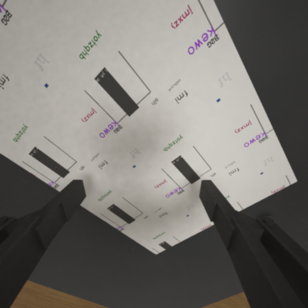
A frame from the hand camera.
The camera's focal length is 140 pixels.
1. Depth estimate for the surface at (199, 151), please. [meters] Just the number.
0.135
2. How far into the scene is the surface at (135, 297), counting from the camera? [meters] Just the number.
0.276
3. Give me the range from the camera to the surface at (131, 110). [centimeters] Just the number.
11.6
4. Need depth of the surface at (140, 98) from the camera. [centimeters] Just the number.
11.2
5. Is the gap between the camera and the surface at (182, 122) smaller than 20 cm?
Yes.
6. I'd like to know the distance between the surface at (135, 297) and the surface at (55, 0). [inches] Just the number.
17.0
